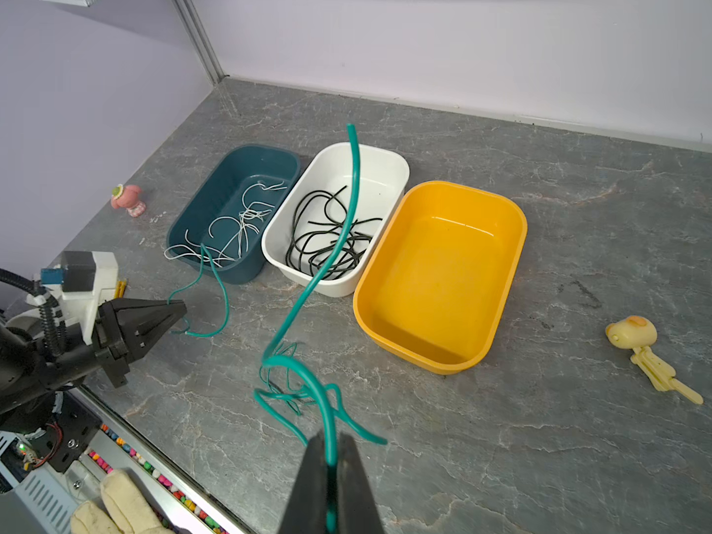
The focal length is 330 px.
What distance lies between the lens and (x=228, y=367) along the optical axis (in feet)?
1.515

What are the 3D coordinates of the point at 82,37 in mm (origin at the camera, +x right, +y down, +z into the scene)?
(-543, -425, 609)

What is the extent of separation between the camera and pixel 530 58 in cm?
57.6

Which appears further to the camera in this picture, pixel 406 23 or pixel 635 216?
pixel 406 23

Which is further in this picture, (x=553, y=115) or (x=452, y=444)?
(x=553, y=115)

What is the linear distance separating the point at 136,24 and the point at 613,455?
1069 millimetres

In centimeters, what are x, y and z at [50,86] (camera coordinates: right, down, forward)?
(-58.4, -32.2, 58.3)

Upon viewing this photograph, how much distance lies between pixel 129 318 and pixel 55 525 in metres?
0.273

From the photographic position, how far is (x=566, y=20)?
523 mm

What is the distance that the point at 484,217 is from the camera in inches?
19.51

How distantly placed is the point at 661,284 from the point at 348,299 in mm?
395

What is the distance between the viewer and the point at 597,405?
0.390 metres

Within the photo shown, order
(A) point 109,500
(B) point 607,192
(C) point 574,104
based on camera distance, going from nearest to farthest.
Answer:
(A) point 109,500 < (B) point 607,192 < (C) point 574,104

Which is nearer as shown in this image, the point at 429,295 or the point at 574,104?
the point at 429,295

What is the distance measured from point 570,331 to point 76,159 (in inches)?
36.62

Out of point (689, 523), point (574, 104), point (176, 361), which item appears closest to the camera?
point (689, 523)

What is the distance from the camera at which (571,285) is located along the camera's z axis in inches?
18.16

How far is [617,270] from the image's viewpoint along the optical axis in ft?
1.524

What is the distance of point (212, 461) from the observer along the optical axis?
0.403 m

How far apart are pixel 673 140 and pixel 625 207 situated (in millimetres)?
167

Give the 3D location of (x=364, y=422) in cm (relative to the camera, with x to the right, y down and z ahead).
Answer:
(0.8, 17.8, 40.6)

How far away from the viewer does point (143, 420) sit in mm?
438

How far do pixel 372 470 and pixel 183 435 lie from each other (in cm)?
25.1
